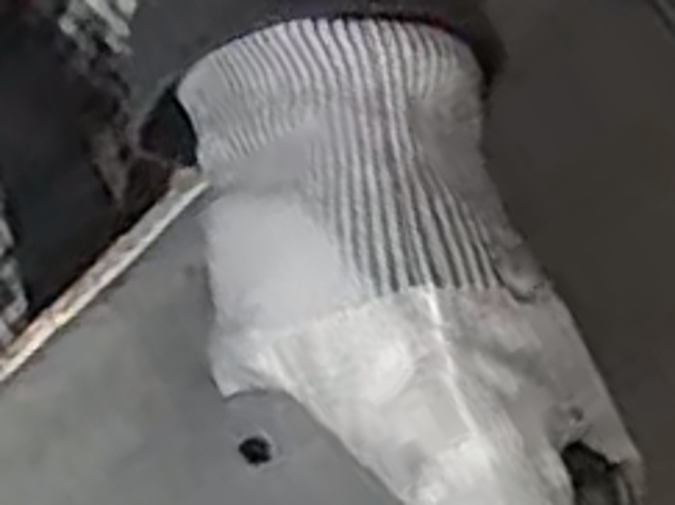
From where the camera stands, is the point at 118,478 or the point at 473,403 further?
the point at 118,478

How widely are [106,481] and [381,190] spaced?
11.4 centimetres

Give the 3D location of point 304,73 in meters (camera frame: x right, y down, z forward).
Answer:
(-0.006, -0.033, 0.308)

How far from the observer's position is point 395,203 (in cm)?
29.8

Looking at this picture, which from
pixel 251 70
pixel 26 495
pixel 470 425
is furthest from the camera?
pixel 26 495

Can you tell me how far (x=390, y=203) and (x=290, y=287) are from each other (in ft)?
0.083

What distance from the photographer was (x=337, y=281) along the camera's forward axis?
0.298 meters

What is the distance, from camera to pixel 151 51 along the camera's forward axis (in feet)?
1.125

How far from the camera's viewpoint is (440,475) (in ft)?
0.932

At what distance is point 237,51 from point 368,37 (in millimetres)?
27

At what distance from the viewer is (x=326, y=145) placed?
30.5cm

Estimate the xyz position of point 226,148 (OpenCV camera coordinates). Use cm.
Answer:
(-2.1, -2.0, 32.2)

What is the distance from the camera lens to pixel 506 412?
0.936 ft

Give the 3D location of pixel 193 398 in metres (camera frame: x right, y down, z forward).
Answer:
(-0.032, 0.033, 0.378)

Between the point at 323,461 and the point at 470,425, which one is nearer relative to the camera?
the point at 470,425

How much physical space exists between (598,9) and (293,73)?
0.418ft

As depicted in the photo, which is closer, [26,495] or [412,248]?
[412,248]

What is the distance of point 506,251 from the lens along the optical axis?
304 millimetres

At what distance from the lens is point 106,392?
1.239ft

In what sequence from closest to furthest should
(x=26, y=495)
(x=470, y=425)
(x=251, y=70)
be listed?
1. (x=470, y=425)
2. (x=251, y=70)
3. (x=26, y=495)

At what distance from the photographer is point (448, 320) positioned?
0.289 m

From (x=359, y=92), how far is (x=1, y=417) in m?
0.124

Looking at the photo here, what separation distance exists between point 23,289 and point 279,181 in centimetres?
19.9
